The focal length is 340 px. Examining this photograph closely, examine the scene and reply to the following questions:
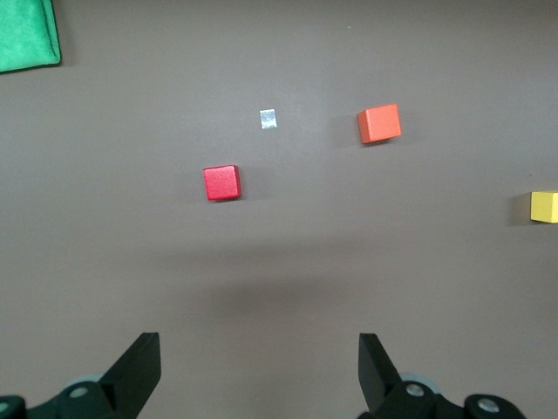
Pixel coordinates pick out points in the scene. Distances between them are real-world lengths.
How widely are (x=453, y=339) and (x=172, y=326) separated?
0.51 metres

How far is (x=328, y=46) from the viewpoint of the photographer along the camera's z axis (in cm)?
54.5

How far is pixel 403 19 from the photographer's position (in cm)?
54.4

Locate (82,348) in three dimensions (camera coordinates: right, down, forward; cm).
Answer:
(-35.0, 23.7, 58.7)

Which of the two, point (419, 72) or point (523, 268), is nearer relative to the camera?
point (419, 72)

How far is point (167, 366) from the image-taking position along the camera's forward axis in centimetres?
59.7

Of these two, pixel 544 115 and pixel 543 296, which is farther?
pixel 543 296

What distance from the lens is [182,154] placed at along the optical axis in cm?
55.6

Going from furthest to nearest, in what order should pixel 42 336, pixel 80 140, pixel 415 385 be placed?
pixel 42 336, pixel 80 140, pixel 415 385

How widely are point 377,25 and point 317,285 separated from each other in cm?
44.1

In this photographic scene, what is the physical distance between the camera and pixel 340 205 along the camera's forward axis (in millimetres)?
576

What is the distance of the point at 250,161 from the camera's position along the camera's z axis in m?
0.56

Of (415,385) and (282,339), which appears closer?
(415,385)

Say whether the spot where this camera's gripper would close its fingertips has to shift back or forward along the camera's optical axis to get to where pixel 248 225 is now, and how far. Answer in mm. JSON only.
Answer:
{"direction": "forward", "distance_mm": 410}

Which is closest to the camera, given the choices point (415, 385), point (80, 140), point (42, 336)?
point (415, 385)

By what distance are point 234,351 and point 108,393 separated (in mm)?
523

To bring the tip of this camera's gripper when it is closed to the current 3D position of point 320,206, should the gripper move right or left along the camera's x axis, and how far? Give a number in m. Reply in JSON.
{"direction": "right", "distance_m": 0.076}

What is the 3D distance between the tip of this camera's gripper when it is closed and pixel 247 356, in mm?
481

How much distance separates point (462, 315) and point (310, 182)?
0.37 meters

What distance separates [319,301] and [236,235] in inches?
7.34

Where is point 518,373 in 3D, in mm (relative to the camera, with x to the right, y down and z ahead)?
(443, 299, 628)

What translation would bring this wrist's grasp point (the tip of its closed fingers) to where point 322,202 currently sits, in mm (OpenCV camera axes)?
(79, -81, 410)

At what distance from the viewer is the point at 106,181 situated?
1.822 ft

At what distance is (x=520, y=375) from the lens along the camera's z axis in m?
0.63

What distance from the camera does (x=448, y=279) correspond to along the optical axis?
60.0cm

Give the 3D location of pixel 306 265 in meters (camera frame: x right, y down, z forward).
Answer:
(0.043, 0.091, 0.586)

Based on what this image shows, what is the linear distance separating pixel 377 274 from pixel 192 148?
382mm
